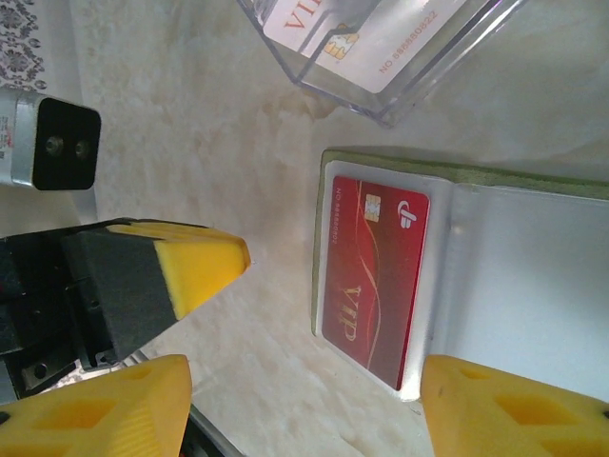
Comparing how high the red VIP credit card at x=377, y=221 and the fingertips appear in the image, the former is higher.
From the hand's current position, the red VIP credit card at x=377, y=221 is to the right.
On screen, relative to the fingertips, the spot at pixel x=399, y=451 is lower.
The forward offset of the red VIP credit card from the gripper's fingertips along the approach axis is 7.5 centimetres.
